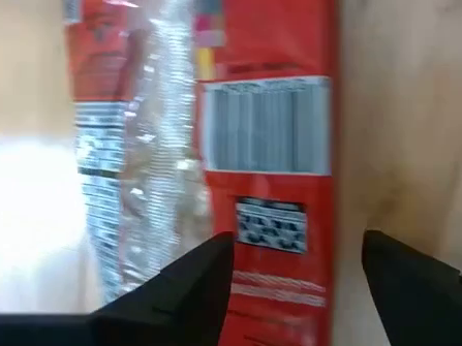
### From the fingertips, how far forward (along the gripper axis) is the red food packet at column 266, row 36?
0.007 metres

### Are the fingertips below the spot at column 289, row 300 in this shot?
no

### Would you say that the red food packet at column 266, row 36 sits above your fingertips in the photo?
yes

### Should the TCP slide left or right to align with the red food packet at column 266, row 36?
left

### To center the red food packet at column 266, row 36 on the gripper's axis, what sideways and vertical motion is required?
left: 0.011 metres and up: 0.063 metres

